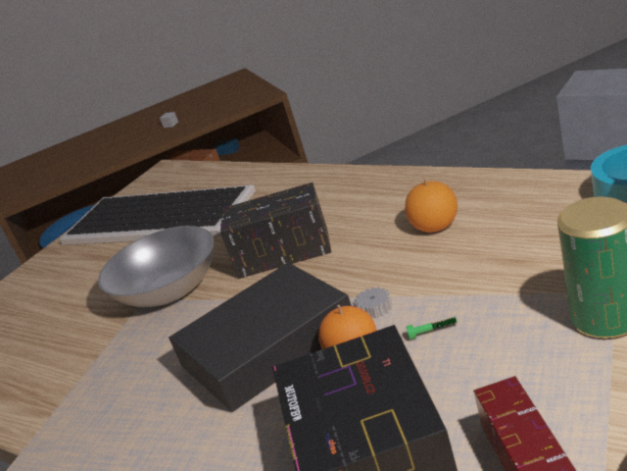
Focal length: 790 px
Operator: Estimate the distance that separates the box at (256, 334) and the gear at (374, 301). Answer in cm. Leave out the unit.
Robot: 13.9
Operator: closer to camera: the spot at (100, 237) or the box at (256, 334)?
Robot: box at (256, 334)
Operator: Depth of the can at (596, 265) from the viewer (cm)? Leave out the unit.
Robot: 70.4
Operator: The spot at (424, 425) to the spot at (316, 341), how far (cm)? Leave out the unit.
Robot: 23.6
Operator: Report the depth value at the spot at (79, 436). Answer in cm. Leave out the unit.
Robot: 84.5
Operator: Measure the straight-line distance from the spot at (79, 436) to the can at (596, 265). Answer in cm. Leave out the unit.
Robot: 55.5
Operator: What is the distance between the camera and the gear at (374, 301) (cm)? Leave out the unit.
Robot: 87.8
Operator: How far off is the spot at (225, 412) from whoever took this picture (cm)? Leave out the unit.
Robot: 81.2
